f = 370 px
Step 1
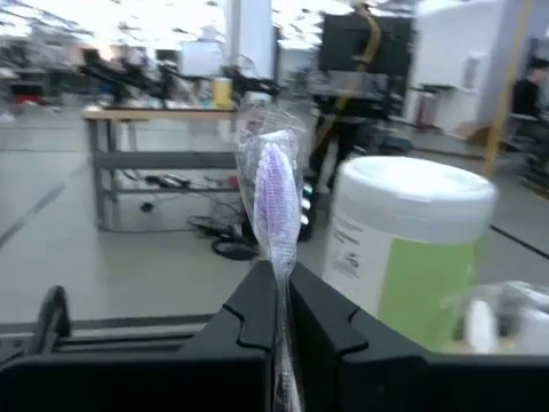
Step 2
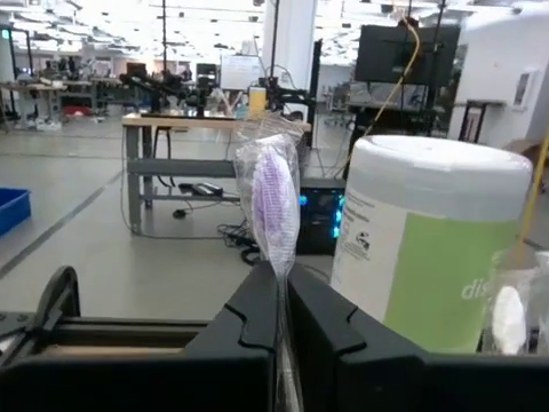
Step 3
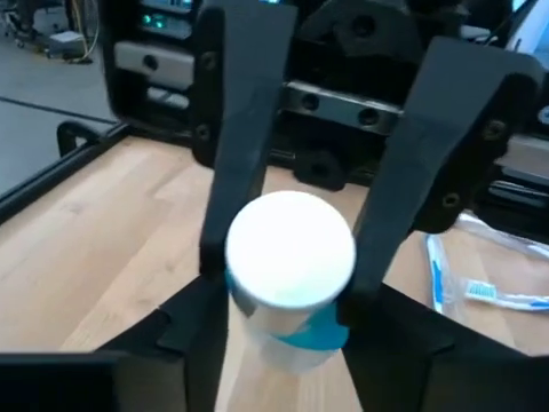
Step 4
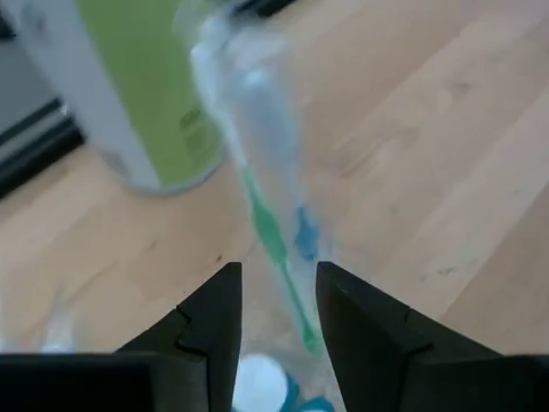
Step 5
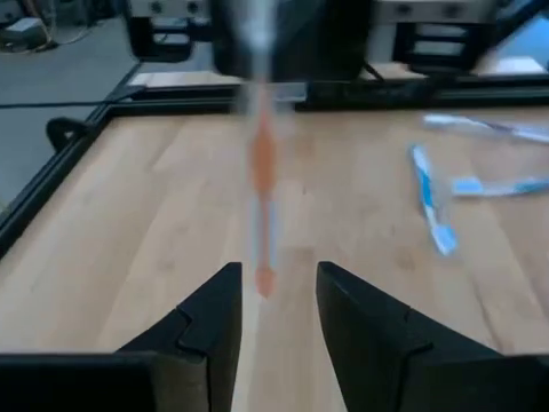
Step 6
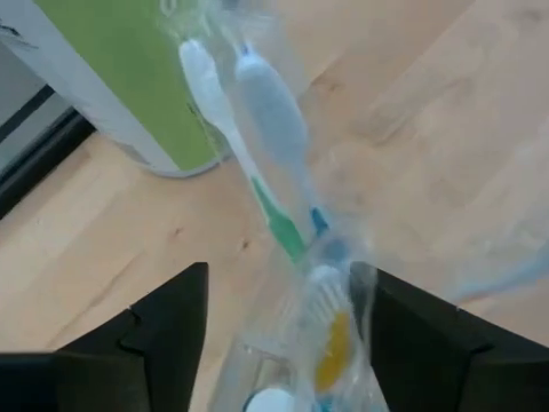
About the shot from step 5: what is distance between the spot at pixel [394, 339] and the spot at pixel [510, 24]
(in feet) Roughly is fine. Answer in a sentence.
I'd say 2 ft.
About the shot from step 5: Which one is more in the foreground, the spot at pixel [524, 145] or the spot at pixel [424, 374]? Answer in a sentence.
The spot at pixel [424, 374] is nearer.
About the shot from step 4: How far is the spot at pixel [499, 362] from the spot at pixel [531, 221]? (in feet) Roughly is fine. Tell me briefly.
Approximately 1 ft.
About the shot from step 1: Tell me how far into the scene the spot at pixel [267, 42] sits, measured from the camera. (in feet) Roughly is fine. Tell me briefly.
Roughly 13 ft from the viewpoint.
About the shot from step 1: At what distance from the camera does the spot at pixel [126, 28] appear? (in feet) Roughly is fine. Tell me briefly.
Around 15 ft.
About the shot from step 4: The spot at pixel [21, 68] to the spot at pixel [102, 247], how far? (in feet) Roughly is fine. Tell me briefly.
6 ft
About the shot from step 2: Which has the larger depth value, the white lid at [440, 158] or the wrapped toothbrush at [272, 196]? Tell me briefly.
Probably the white lid.
